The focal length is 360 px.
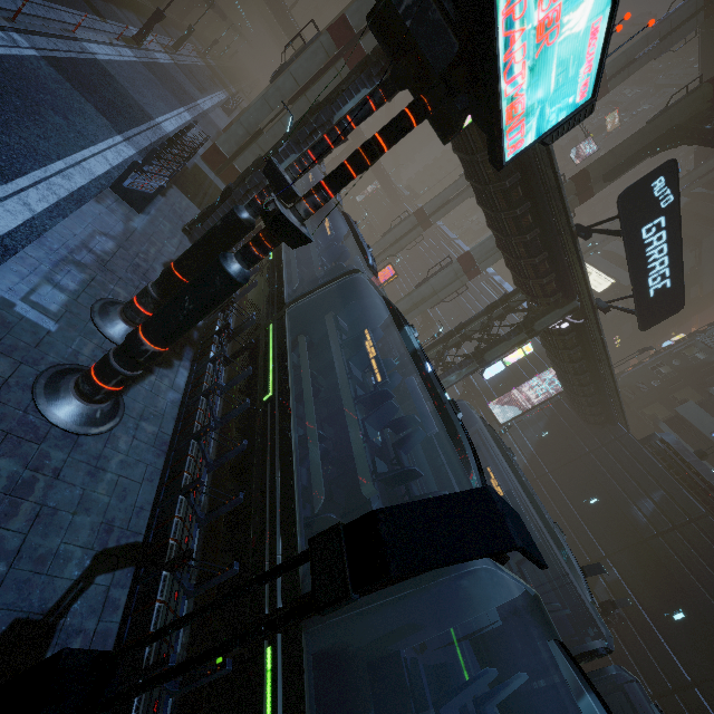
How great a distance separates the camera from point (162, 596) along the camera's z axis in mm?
4961

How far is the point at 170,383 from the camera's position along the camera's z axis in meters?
8.39

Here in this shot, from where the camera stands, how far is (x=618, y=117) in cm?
6316

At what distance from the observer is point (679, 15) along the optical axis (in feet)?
93.8

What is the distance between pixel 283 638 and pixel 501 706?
265 inches

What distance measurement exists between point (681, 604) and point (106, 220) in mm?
31266

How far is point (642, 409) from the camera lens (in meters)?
36.6

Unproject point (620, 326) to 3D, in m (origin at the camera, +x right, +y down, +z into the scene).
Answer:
(36.03, -4.19, 48.75)

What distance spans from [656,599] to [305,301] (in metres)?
25.4

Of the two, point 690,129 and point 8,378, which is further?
point 690,129

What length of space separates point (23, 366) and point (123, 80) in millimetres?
18090

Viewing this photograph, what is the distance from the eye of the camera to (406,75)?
6.16 m

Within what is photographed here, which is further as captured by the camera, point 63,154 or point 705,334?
point 705,334

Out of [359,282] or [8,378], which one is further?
[359,282]

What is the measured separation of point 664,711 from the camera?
57.7 feet

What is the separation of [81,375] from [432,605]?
666cm

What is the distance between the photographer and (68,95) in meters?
12.0

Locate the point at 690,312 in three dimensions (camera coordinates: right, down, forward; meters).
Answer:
(46.00, -6.09, 49.31)

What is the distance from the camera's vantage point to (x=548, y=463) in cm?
2712

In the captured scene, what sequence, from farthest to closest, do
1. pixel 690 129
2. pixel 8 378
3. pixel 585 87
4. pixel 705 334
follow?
pixel 705 334
pixel 690 129
pixel 8 378
pixel 585 87

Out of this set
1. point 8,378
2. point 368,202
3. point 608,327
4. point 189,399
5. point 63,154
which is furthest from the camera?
point 368,202

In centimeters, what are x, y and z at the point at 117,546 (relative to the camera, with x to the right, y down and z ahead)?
(-371, 293, 554)

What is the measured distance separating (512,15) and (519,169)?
11.7m
